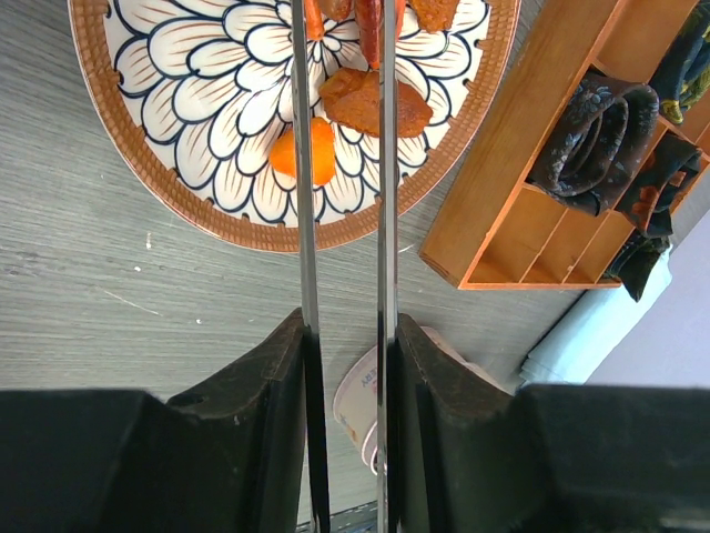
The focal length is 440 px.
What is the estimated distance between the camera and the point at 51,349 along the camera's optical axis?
0.227 metres

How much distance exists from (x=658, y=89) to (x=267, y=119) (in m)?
0.285

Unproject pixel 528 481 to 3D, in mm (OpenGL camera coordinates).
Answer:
(13, -16, -32)

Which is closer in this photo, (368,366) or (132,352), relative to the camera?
(132,352)

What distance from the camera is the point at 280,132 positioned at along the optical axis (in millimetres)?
221

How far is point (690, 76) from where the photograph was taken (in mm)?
338

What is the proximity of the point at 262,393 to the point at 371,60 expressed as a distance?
0.185 meters

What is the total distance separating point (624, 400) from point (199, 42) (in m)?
0.196

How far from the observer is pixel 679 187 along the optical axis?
429 mm

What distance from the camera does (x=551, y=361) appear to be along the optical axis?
0.622 m

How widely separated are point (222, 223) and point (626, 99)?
11.03 inches

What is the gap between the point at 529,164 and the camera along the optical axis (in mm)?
289

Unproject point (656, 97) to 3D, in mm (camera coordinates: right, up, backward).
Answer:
(196, 111, -280)

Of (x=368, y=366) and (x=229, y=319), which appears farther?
(x=368, y=366)

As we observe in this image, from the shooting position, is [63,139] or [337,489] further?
[337,489]

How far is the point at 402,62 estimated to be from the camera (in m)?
0.234

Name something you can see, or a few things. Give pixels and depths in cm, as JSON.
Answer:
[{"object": "wooden divided tray", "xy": [499, 189], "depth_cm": 30.2}, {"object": "orange chunk", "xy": [324, 156], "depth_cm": 22.1}, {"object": "brown slice", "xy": [355, 100], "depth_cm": 21.6}, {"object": "flowered plate", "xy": [189, 100], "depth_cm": 18.5}]

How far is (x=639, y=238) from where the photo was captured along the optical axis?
1.557 ft
